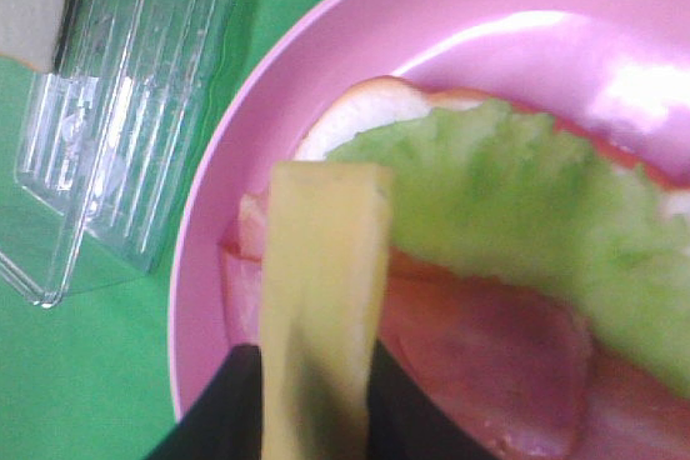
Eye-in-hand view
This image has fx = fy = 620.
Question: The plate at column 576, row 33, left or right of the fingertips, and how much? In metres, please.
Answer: Measured sideways from the fingers, the position of the plate at column 576, row 33 is 0.072m right.

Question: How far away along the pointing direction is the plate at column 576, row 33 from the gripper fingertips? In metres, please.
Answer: Ignoring sideways offset, the plate at column 576, row 33 is ahead of the fingertips along the approach axis by 0.060m.

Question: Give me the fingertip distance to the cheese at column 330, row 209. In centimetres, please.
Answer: Straight-line range from the fingertips to the cheese at column 330, row 209: 3.6cm.

